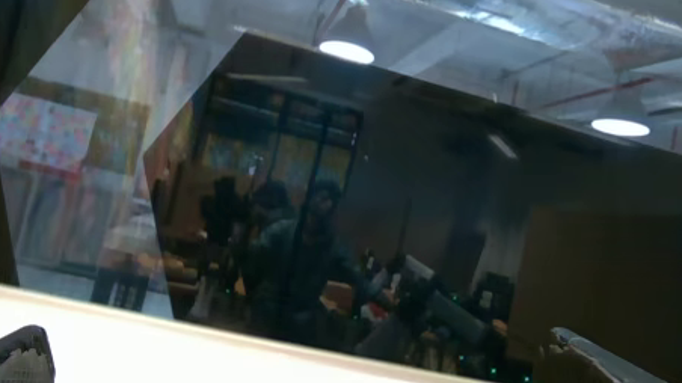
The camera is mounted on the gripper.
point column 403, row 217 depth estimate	28 inches
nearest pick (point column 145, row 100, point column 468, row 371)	point column 145, row 100
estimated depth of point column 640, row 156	32 inches
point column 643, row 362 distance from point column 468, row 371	12 inches
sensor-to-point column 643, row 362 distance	32 inches
